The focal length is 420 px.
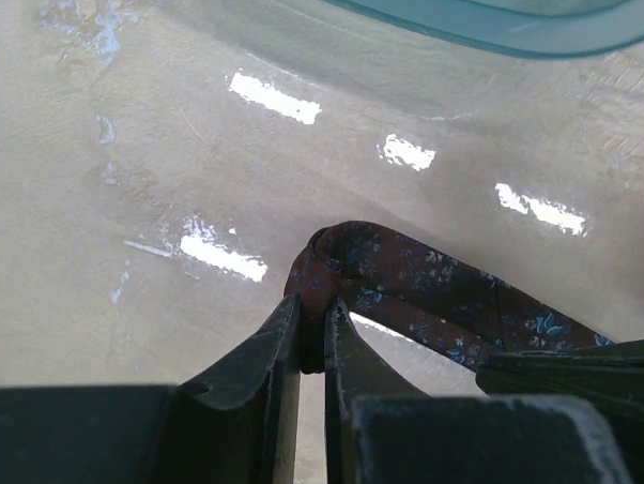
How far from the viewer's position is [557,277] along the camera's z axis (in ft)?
0.724

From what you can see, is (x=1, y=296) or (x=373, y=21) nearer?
(x=373, y=21)

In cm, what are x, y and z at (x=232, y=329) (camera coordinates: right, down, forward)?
(-4.9, 4.8, 23.1)

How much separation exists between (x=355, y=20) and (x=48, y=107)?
0.163m

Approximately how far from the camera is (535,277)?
0.221 meters

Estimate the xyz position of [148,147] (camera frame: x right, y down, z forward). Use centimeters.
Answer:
(-9.0, -4.9, 21.9)

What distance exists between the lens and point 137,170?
221 millimetres

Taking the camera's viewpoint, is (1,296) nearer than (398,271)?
No

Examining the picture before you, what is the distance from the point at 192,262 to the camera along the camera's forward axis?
0.227 meters

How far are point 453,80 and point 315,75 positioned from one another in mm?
70

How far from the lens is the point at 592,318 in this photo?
0.732 ft

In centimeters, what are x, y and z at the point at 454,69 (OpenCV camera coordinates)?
(6.7, -8.8, 20.8)

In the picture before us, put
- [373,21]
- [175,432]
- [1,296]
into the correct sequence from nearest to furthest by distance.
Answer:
[175,432] → [373,21] → [1,296]

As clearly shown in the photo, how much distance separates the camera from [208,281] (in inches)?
8.97

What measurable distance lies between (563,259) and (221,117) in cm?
19.6

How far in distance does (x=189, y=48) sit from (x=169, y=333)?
150 mm

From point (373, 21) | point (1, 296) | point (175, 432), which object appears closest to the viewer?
point (175, 432)

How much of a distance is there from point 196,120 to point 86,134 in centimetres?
5.8

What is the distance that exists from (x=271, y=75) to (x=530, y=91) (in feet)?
0.434

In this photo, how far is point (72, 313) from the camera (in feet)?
0.765

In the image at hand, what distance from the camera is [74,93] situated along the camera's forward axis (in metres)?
0.216

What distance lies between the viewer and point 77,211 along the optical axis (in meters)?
0.225

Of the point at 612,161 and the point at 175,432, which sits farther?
the point at 612,161
